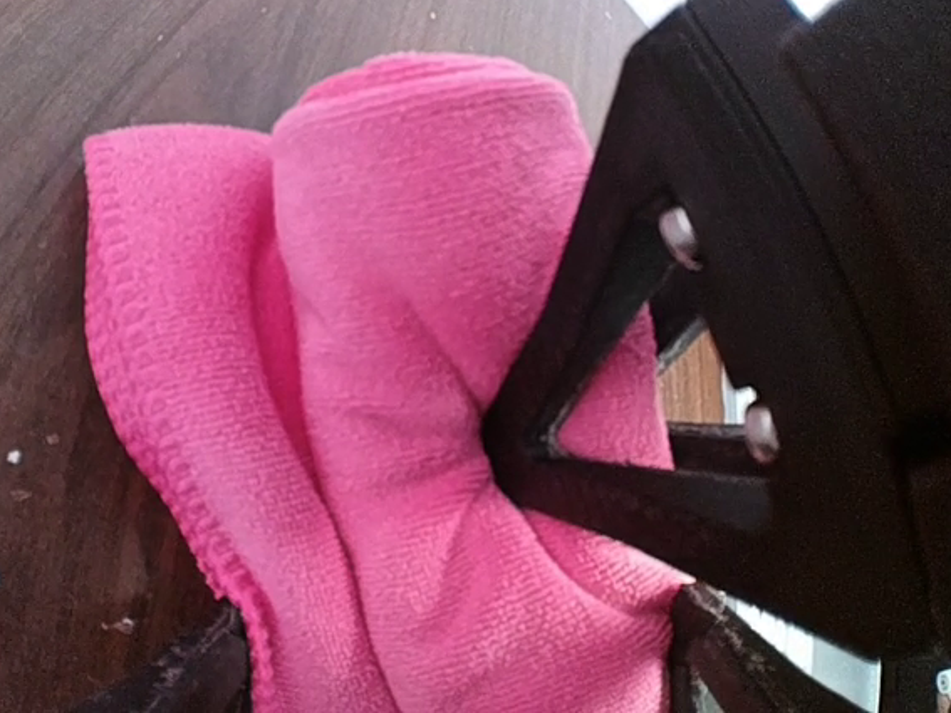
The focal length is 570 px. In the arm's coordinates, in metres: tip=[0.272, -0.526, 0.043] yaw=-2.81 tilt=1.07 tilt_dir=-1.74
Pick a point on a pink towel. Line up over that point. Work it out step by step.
Pink towel: pixel (316, 294)
Spot straight below the gripper: (468, 620)
Gap right in the image ≈ -0.039 m
Gap up in the image ≈ 0.048 m
Image right, in the arm's axes = (cos(yaw), sin(yaw)) = (cos(-2.81), sin(-2.81)) = (-0.946, -0.326)
Image up, in the arm's axes = (-sin(yaw), cos(yaw)) = (0.326, -0.946)
Move = gap right * image right + gap up * image up = -0.039 * (-0.946, -0.326) + 0.048 * (0.326, -0.946) = (0.053, -0.033) m
Goal = tip + move = (0.272, -0.526) + (0.053, -0.033) = (0.325, -0.559) m
Distance to move = sqrt(0.053^2 + (-0.033)^2) = 0.062 m
Lined up to begin with (within 0.02 m)? 0.062 >= 0.02, so no
